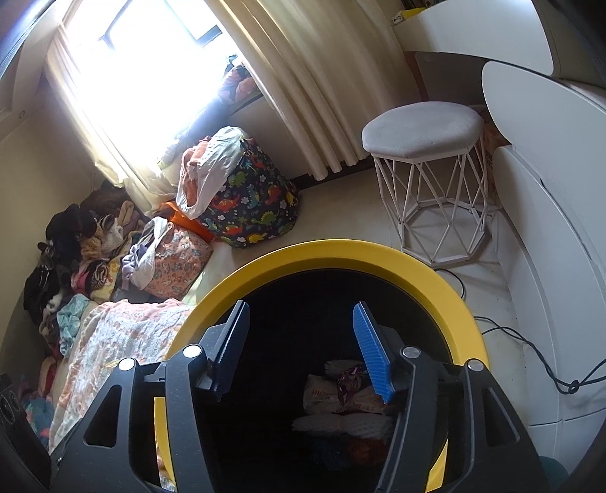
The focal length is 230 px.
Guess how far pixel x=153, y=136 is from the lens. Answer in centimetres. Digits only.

146.3

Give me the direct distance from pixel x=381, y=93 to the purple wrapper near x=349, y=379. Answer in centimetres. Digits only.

106.4

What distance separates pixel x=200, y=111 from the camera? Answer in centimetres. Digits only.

112.9

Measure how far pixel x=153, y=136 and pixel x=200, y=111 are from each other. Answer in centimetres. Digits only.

70.4

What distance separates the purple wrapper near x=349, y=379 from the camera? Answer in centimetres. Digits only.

29.6

